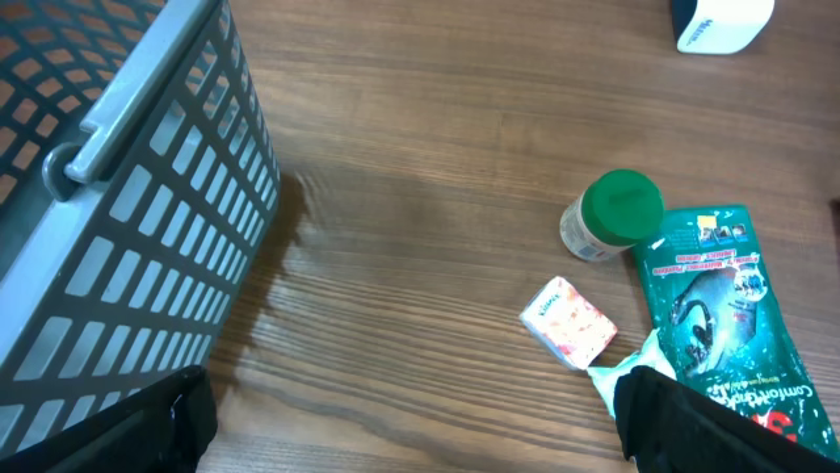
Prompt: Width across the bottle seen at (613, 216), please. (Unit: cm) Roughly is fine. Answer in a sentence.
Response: A grasp on the bottle seen at (613, 216) requires a jaw opening of about 6 cm.

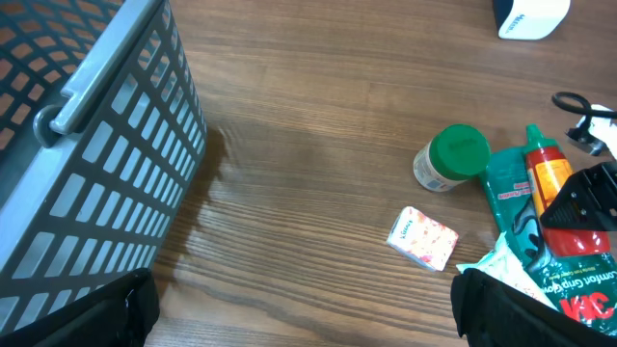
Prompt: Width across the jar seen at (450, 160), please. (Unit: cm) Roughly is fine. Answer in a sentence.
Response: A grasp on the jar seen at (450, 160) requires a jaw opening of about 6 cm.

